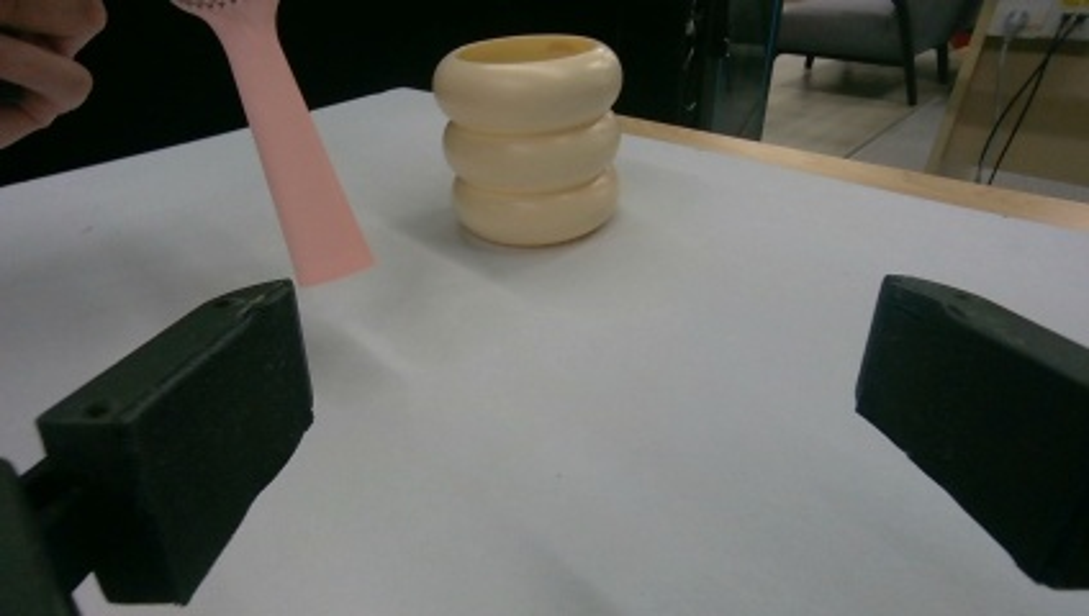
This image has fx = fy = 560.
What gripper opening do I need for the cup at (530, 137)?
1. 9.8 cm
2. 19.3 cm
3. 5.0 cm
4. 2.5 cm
1. 9.8 cm
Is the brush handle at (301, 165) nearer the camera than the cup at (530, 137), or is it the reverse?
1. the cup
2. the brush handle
2. the brush handle
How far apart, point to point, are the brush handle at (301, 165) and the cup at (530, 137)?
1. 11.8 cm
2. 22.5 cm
1. 11.8 cm
